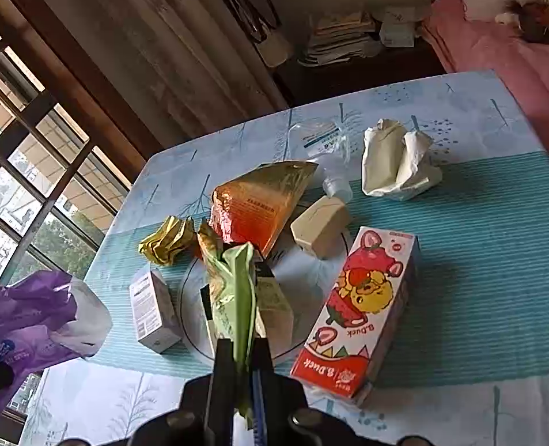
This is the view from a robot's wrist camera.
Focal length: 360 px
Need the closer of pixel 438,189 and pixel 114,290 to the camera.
pixel 438,189
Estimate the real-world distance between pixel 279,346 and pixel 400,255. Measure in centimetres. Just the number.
12.3
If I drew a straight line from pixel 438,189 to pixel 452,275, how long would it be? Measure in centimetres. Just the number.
10.0
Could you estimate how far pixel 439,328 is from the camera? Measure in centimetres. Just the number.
24.2
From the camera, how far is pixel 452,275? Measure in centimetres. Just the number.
26.6
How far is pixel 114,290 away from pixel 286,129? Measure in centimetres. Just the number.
34.6
